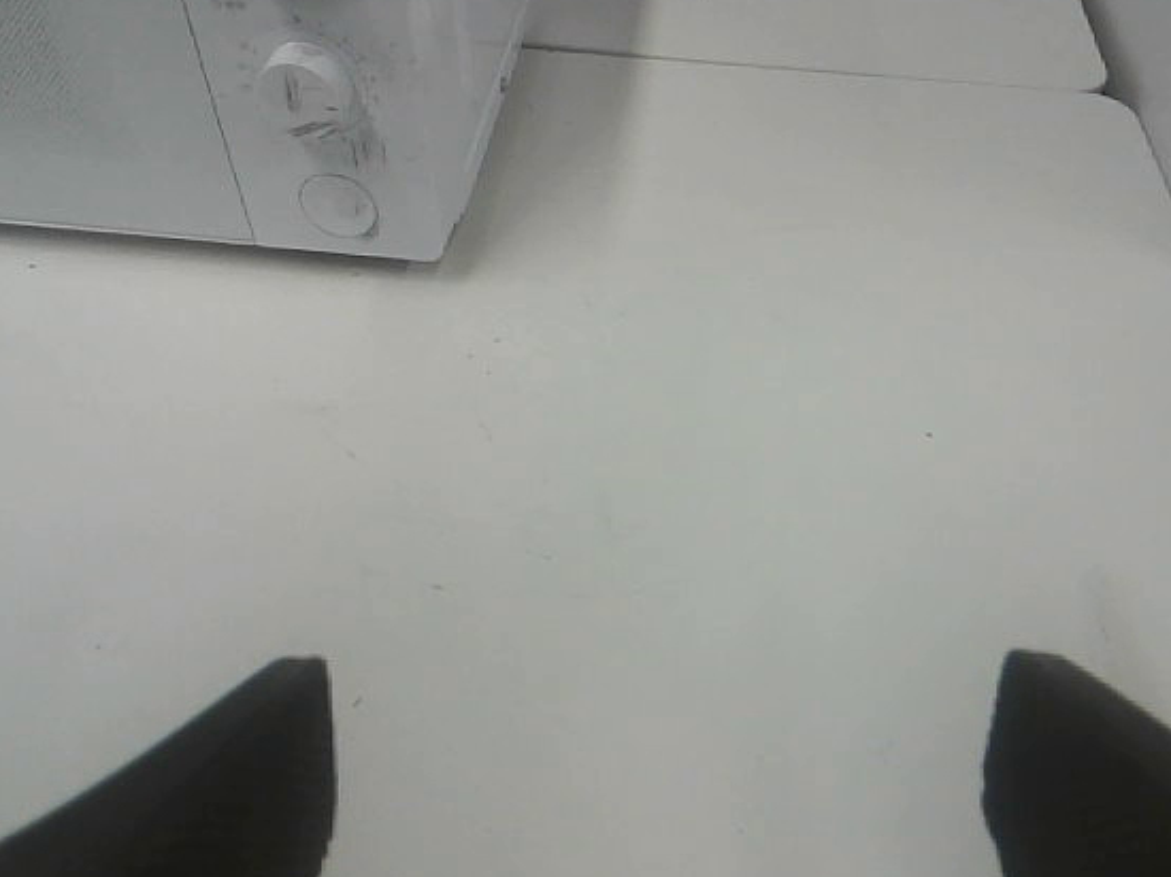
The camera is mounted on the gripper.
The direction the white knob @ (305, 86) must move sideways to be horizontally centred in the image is right.
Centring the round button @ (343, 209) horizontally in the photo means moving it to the right.
